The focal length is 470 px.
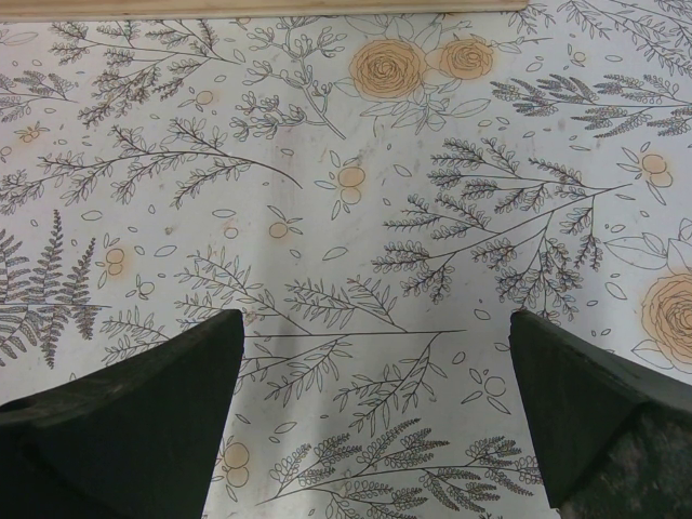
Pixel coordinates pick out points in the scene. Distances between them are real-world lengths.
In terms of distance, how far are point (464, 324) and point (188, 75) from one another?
7.65 inches

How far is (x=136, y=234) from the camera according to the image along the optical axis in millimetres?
228

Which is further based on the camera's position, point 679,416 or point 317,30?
point 317,30

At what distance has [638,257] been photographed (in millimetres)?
189

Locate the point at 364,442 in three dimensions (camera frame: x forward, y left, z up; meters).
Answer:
(0.181, -0.008, -0.071)

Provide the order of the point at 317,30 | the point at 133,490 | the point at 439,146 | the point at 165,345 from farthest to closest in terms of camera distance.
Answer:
the point at 317,30 > the point at 439,146 > the point at 165,345 > the point at 133,490

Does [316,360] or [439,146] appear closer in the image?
[316,360]

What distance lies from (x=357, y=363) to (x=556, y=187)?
0.388 feet

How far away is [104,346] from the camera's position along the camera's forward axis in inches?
8.28

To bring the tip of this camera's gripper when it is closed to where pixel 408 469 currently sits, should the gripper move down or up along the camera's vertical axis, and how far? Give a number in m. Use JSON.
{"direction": "down", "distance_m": 0.061}

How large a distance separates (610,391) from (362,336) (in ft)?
0.399

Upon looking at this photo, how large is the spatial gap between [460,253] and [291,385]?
0.296 feet

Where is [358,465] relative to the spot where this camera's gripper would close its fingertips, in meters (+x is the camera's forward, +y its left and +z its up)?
(0.030, 0.004, -0.060)

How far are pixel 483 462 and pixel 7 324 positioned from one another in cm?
21.6

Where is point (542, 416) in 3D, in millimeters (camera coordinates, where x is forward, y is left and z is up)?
(116, -50, -40)

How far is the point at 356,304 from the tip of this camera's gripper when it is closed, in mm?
52

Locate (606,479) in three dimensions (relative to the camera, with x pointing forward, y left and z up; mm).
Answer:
(83, -48, -41)

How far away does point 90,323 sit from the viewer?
21.5 centimetres

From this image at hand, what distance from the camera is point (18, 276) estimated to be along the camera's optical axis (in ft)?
0.750

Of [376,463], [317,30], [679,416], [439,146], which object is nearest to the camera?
[679,416]

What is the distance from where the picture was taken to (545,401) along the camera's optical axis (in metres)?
0.113

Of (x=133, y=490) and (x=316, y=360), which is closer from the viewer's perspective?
(x=133, y=490)

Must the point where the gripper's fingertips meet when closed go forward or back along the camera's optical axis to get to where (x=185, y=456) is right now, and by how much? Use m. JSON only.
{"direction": "back", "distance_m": 0.042}

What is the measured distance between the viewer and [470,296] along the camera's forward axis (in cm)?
19.4

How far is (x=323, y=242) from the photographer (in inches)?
8.36

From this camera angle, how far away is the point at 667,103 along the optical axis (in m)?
0.212
